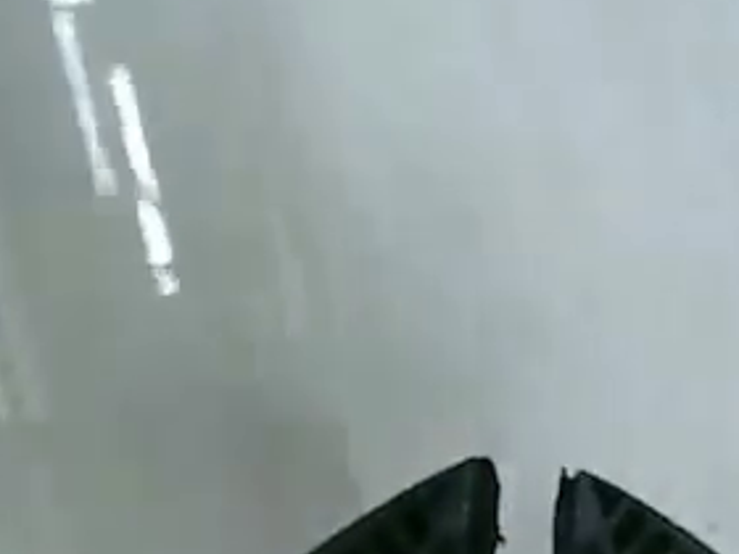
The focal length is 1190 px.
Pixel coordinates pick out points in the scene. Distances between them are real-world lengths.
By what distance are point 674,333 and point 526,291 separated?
0.059 feet

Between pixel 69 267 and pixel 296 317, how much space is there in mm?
27

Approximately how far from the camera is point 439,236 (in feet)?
0.456

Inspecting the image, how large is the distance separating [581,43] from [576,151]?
1.2cm

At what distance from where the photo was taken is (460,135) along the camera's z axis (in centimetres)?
13.5

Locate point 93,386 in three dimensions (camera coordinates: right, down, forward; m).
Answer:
(-0.033, 0.014, 0.153)

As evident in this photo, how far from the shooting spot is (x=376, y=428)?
147 mm

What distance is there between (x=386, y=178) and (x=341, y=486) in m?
0.040

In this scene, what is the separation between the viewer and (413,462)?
0.484 ft

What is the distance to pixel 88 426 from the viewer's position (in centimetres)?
15.5

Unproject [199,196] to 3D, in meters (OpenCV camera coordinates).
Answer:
(-0.019, -0.009, 0.144)

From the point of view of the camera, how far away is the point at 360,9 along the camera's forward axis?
0.134 m

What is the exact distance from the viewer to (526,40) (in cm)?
13.1

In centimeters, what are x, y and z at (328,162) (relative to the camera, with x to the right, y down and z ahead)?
(-0.4, -1.3, 13.9)

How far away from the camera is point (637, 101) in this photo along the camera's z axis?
130mm

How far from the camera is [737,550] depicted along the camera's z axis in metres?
0.141

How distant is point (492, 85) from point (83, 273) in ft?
0.175
